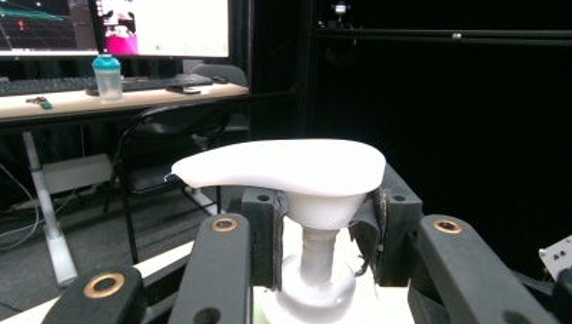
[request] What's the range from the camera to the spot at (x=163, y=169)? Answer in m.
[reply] 1.34 m
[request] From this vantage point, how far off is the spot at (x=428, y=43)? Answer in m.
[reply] 1.12 m
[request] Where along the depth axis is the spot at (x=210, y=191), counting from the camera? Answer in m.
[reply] 2.01 m
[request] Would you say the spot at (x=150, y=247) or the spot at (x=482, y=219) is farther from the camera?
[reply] the spot at (x=150, y=247)
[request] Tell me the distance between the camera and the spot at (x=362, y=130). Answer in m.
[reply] 1.42 m
